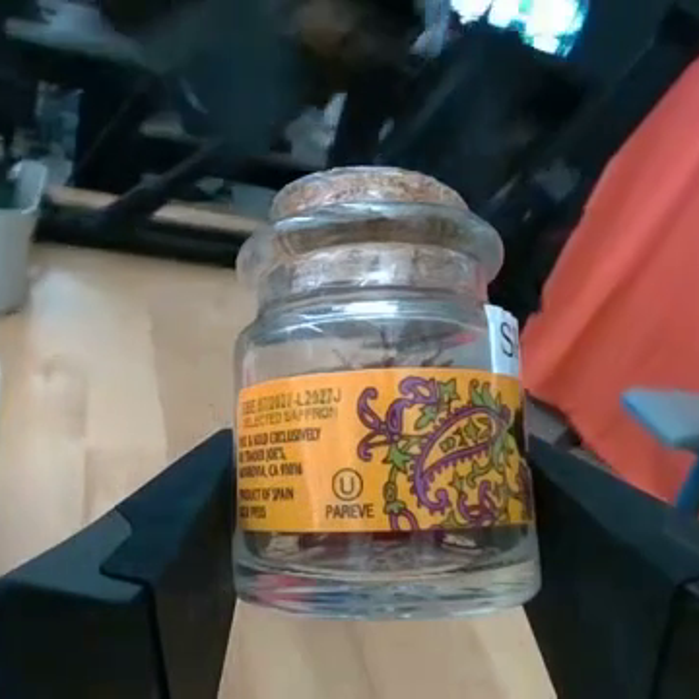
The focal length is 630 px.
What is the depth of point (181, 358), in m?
0.478
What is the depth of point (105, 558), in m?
0.064
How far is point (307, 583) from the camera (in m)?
0.077
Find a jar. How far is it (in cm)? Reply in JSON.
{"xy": [385, 501], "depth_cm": 7.6}
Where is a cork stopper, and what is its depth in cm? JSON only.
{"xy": [346, 185], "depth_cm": 9.1}
